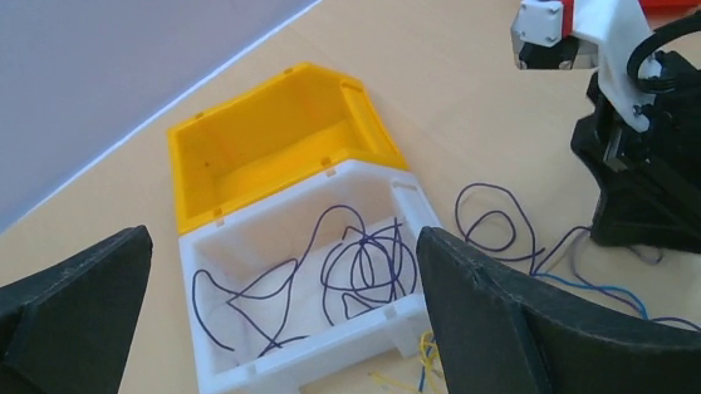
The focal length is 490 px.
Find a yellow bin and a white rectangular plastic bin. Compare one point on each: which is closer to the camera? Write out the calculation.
Yellow bin: at (312, 119), depth ≈ 46.8 cm
White rectangular plastic bin: at (250, 244), depth ≈ 37.9 cm
Comparison: 37.9 < 46.8
Closer to the camera: white rectangular plastic bin
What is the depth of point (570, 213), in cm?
35.5
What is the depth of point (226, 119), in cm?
44.7
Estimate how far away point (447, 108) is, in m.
0.446
